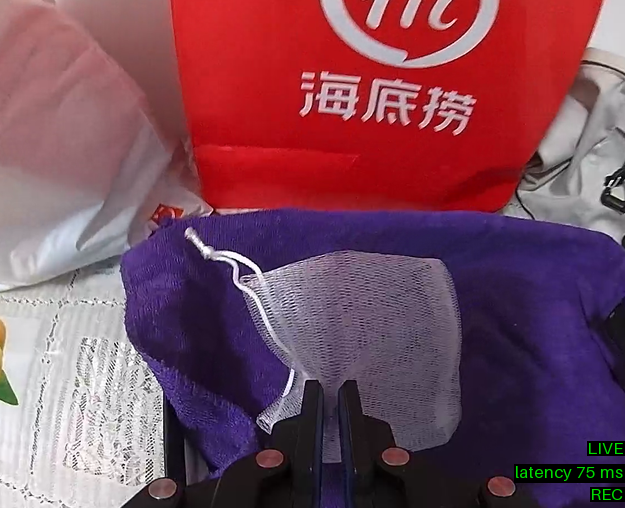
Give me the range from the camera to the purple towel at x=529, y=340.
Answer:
18.2 cm or so.
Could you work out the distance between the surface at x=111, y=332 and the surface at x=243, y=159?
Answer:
Roughly 12.9 cm in a straight line.
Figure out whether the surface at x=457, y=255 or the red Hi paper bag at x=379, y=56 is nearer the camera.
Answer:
The red Hi paper bag at x=379, y=56, by the look of it.
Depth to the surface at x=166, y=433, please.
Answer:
The depth is 11.2 cm.
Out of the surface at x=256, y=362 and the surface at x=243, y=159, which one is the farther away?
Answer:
The surface at x=243, y=159 sits farther back.
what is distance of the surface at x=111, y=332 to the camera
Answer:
Estimated at 17.0 cm.
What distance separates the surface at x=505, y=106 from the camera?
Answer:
16.6 cm from the camera.
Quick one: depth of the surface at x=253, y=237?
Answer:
I'd say 18.1 cm.
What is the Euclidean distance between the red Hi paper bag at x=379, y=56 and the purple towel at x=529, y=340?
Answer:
Straight line: 18.8 cm.
